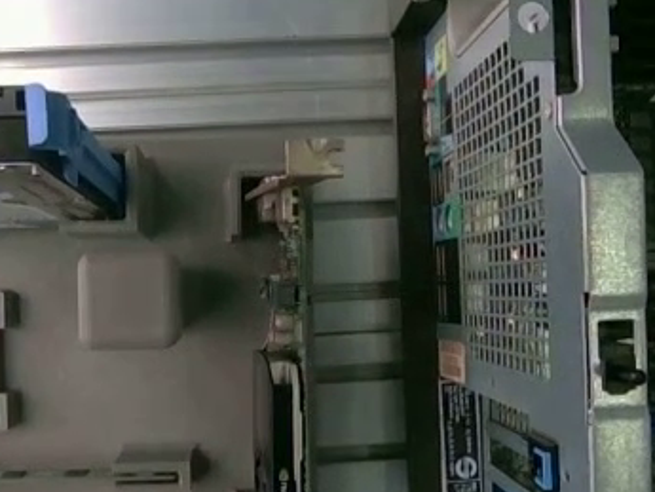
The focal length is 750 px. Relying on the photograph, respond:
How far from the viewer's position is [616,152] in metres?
0.212

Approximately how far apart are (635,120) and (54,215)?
0.268 m

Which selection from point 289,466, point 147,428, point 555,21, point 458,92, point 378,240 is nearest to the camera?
point 555,21

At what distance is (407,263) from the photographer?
1.163 feet

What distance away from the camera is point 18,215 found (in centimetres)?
30.1

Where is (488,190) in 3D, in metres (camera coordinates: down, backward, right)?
(-0.020, -0.282, 0.059)

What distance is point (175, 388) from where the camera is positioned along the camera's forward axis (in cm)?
35.2

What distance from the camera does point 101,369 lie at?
0.348m

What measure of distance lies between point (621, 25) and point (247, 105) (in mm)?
178

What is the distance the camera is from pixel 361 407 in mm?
366

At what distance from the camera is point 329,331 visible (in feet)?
1.203

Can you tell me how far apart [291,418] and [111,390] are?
11.4 centimetres

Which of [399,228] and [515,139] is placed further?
[399,228]

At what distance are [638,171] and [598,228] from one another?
0.061ft

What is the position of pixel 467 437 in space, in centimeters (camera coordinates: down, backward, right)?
(9.0, -35.1, 6.6)

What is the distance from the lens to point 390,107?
0.375 m

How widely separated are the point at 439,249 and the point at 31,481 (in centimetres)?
21.4

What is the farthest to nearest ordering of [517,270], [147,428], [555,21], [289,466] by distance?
[147,428] → [289,466] → [517,270] → [555,21]

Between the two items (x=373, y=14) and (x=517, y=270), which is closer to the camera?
(x=517, y=270)

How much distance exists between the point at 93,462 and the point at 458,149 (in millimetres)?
221

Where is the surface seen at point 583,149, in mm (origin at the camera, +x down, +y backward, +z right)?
(-26, -214, 70)

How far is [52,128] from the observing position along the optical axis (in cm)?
20.0

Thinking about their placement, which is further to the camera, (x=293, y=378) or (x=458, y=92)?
(x=458, y=92)
